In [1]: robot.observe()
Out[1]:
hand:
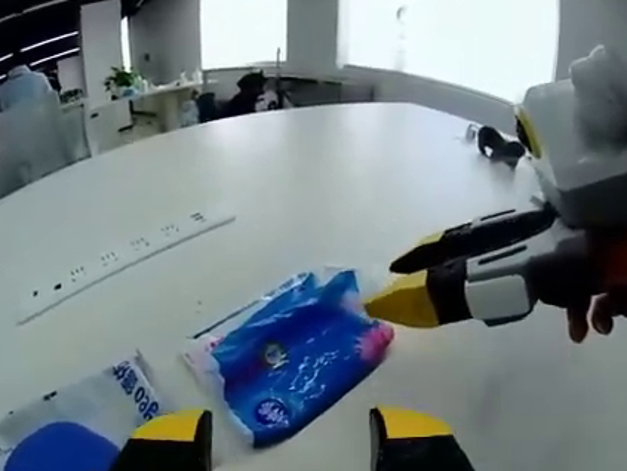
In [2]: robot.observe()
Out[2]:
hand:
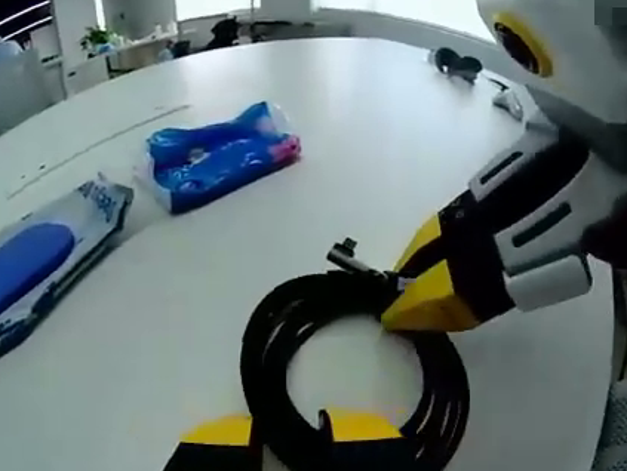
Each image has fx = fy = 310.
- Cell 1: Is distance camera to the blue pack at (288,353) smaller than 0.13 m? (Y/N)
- N
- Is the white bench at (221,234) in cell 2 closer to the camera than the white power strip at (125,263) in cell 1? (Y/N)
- Y
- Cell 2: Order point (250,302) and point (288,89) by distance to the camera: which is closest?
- point (250,302)
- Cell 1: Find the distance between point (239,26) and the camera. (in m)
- 3.09 m
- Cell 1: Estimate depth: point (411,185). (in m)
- 0.53 m
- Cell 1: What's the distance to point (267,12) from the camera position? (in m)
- 2.76 m
